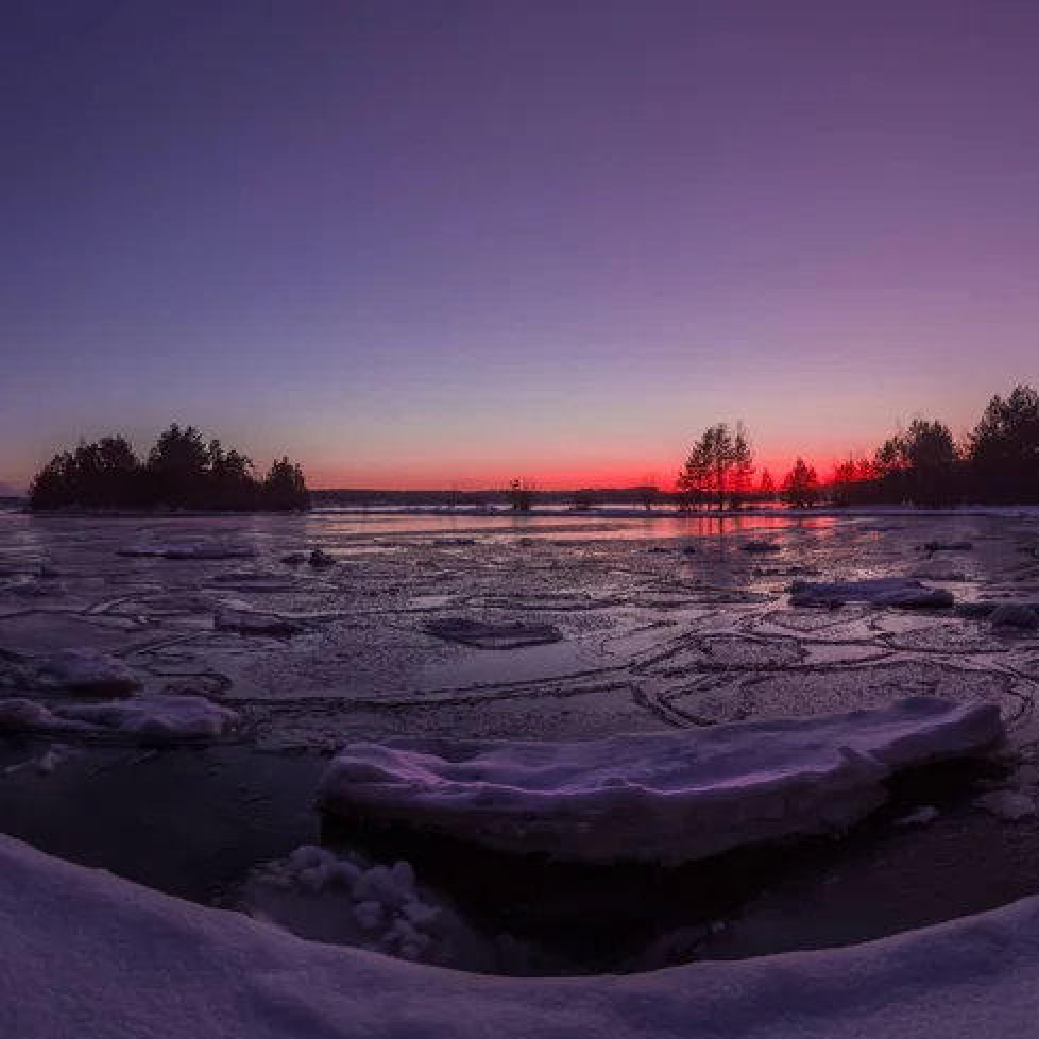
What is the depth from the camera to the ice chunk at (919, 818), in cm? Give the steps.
Edge pixels: (894, 820), (939, 814)
Real size across the line of sight ≈ 23.8 cm
Apparent size = √((939 - 894)² + (820 - 814)²) = 45 px
Focal length ≈ 770 px
Depth = focal length × real size / apparent size = 770 × 23.8 / 45 = 407.2 cm
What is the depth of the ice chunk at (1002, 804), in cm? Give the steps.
Edge pixels: (976, 799), (1035, 811)
Real size across the line of sight ≈ 31.8 cm
Apparent size = √((1035 - 976)² + (811 - 799)²) = 60 px
Depth = focal length × real size / apparent size = 770 × 31.8 / 60 = 408.1 cm
